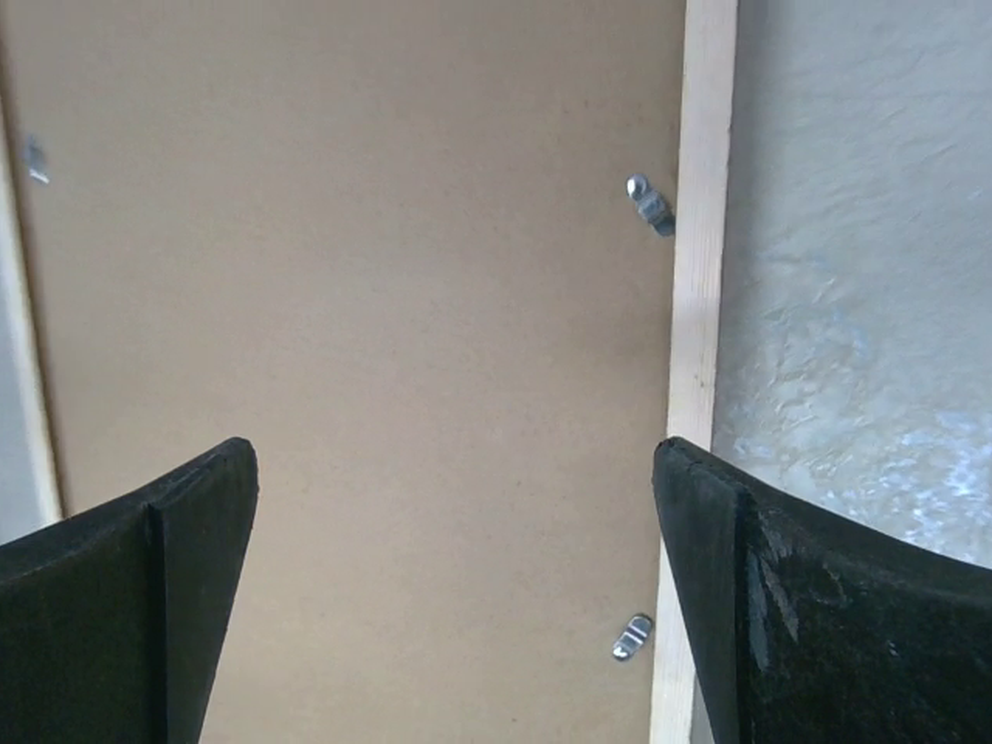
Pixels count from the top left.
Query: is the gripper right of the small metal clip at <639, 628>
True or false?
Result: False.
